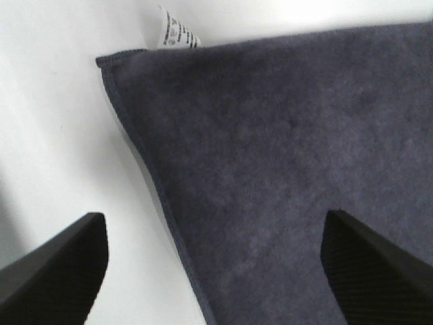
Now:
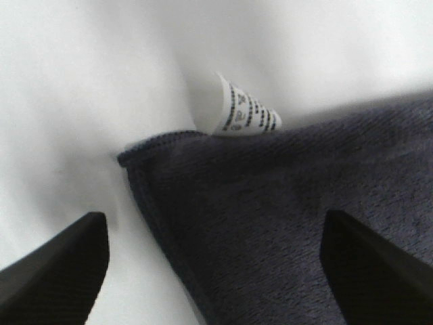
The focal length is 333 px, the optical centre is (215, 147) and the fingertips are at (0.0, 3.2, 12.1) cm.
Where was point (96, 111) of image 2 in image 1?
[77, 30]
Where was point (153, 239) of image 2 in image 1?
[119, 124]
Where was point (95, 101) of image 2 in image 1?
[77, 23]
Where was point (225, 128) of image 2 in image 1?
[164, 42]
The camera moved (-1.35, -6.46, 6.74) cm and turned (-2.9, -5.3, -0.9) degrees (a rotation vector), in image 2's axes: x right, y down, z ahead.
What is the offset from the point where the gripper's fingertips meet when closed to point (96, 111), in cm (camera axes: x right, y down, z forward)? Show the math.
Same point in image 1: (77, 30)
Lens distortion: small
Corrected for the turn = (77, 30) rotated by (2.9, 5.3, 0.9) degrees = (112, 13)
Shift in y = 13 - 111 = -98 px
Pixels from centre = 13 - 147 = -134 px
Depth = (focal length * move down - pixels from centre * move ahead) / shift = (333 * (-6.46) - (-134) * 6.74) / (-98) = (-2151.18 - (-903.16)) / (-98) = -1248.02 / (-98) = 12.7 cm
Right of the camera = (x - centre x) * depth / focal length = (96 - 215) * 12.7 / 333 = -4.5 cm
Down from the camera = (y - centre y) * depth / focal length = (111 - 147) * 12.7 / 333 = -1.4 cm
From the fingertips = (right, down, depth) - fingertips = (-4.5, -1.4, 12.7) - (0.0, 3.2, 12.1) = (-4.5, -4.6, 0.6) cm
Is that point where the fingertips would close? no
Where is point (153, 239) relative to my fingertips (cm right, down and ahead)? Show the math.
Same point in image 1: (119, 124)
Lens distortion: small
Corrected for the turn = (119, 124) rotated by (2.9, 5.3, 0.9) degrees = (152, 106)
Shift in y = 106 - 239 = -133 px
Pixels from centre = 106 - 147 = -41 px
Depth = (focal length * move down - pixels from centre * move ahead) / shift = (333 * (-6.46) - (-41) * 6.74) / (-133) = (-2151.18 - (-276.34)) / (-133) = -1874.84 / (-133) = 14.1 cm
Right of the camera = (x - centre x) * depth / focal length = (153 - 215) * 14.1 / 333 = -2.6 cm
Down from the camera = (y - centre y) * depth / focal length = (239 - 147) * 14.1 / 333 = 3.9 cm
From the fingertips = (right, down, depth) - fingertips = (-2.6, 3.9, 14.1) - (0.0, 3.2, 12.1) = (-2.6, 0.7, 2.0) cm
Is that point where the fingertips would close? no
